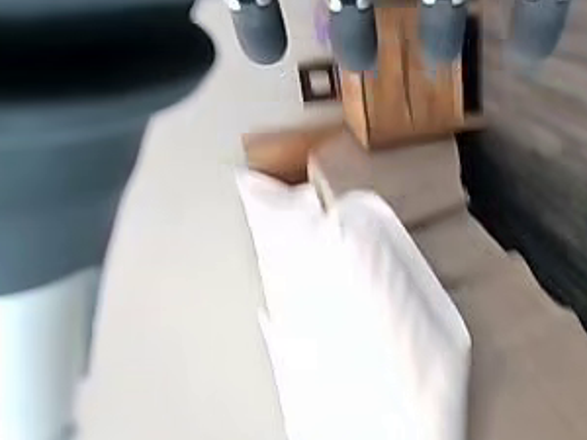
Of point <55, 427> and point <89, 171>, which lies nearer to the camera?
a) point <55, 427> b) point <89, 171>
b
Depth reading at point <71, 366>?
a) 4.8 in b) 3.4 in c) 2.4 in
b
nearer the camera? point <462, 214> or point <55, 147>
a) point <55, 147> b) point <462, 214>
a
